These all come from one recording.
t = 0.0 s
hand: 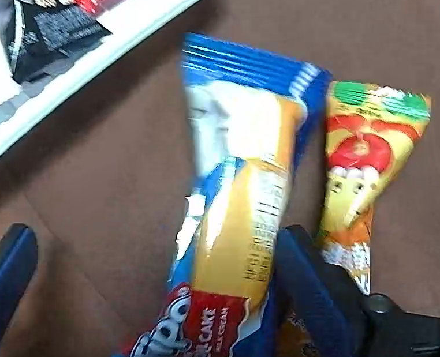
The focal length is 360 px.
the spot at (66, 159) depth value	0.173m.
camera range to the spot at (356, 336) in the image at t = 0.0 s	0.072m.
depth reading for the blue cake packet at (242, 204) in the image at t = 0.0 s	0.128m.
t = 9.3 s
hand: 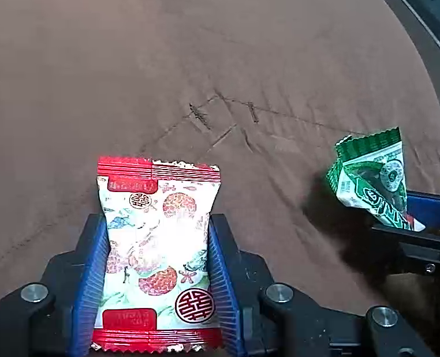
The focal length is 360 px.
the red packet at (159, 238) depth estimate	0.126m.
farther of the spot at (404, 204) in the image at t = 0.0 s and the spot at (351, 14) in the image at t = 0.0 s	The spot at (351, 14) in the image at t = 0.0 s.
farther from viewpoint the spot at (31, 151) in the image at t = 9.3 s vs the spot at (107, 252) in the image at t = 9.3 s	The spot at (31, 151) in the image at t = 9.3 s.
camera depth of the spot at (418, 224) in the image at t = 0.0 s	0.173m.
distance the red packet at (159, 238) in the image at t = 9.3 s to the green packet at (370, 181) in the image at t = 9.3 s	0.120m.
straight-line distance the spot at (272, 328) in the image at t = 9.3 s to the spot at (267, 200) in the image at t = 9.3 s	0.114m.
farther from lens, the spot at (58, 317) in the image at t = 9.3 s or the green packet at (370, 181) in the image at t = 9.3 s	The green packet at (370, 181) in the image at t = 9.3 s.
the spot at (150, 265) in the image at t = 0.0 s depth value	0.161m.
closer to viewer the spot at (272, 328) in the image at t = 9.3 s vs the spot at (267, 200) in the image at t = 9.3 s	The spot at (272, 328) in the image at t = 9.3 s.
